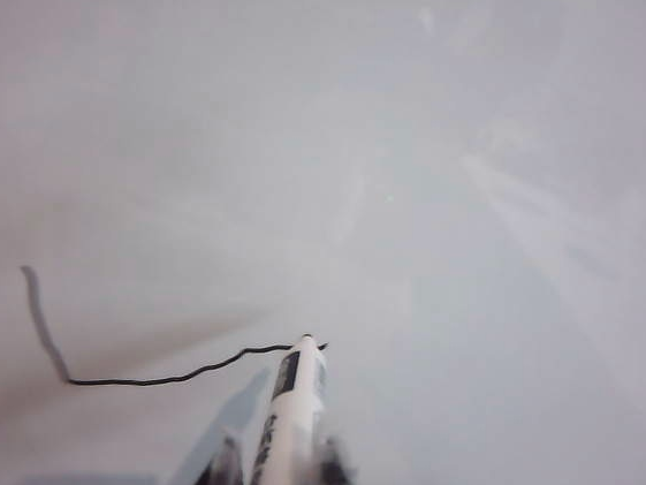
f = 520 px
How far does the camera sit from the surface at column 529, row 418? About 0.239 m.
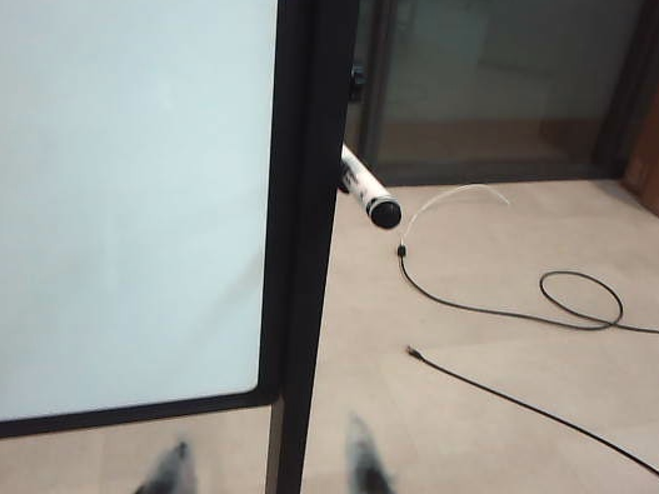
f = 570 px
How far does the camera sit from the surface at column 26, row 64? About 0.253 m.
